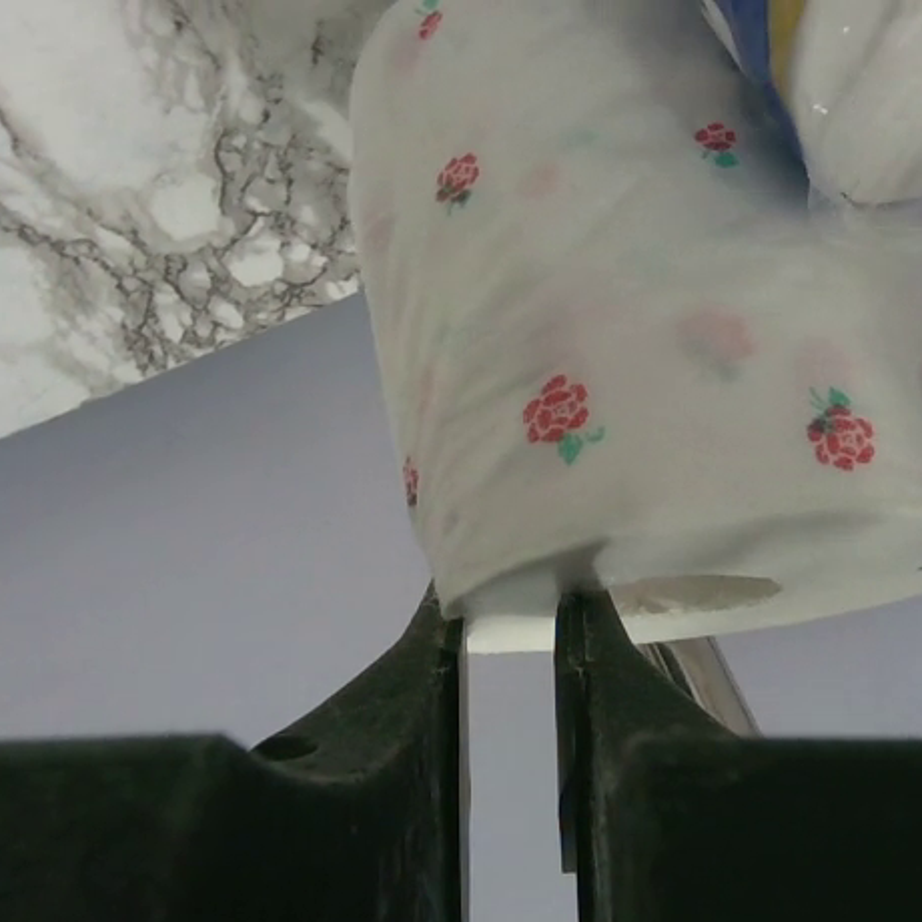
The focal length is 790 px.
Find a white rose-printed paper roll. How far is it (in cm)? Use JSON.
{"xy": [676, 361], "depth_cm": 11.6}
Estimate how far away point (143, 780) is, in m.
0.035
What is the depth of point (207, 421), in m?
0.390
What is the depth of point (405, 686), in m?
0.090
